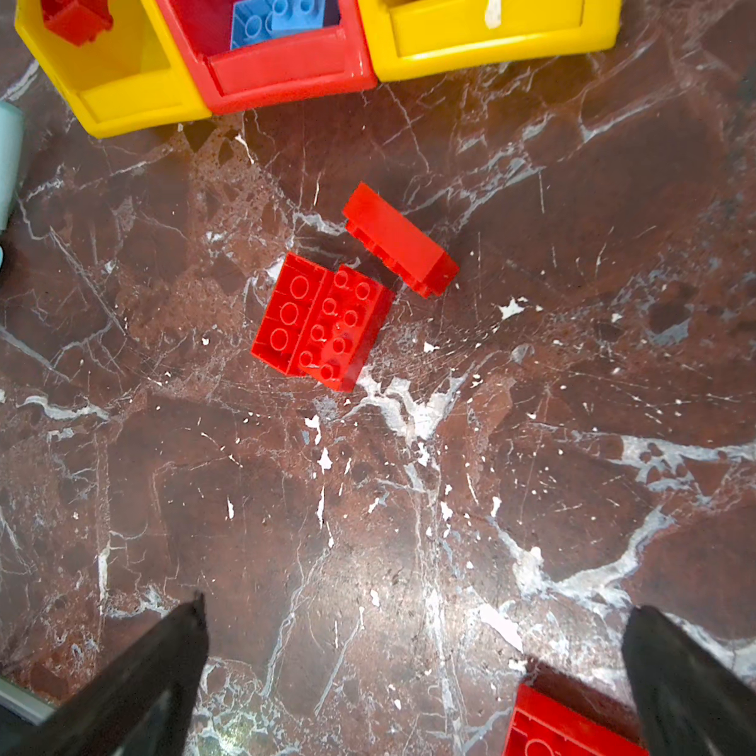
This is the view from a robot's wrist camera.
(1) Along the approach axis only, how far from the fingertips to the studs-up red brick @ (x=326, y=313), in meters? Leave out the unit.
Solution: 0.173
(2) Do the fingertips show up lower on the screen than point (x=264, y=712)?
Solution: no
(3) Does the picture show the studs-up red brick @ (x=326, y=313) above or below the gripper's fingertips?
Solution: above
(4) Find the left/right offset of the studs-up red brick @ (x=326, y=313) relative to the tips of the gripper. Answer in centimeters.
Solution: left: 5.0
